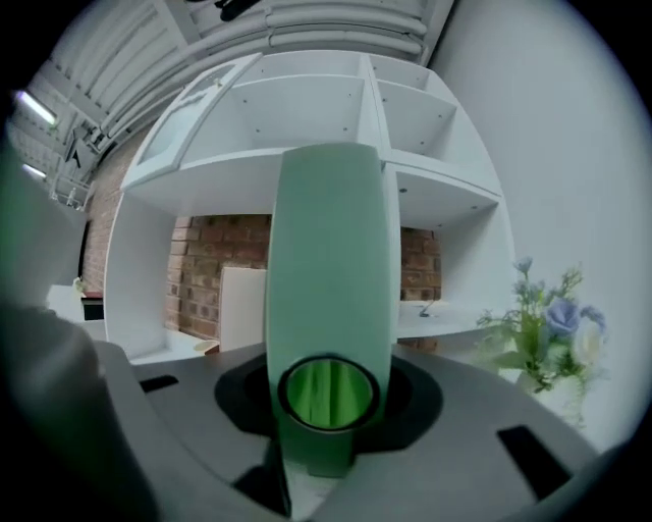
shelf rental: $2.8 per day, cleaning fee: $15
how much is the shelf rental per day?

$2.8 per day

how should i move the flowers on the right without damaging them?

hold them by the base, not the petals

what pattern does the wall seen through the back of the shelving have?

reddish-brown brick pattern

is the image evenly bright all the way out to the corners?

no, the corners fade to black around the round fisheye view.

Let me know the depth of the spot at pixel (243, 304). (Unit: millimetres) Answer in JSON.

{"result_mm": 163}

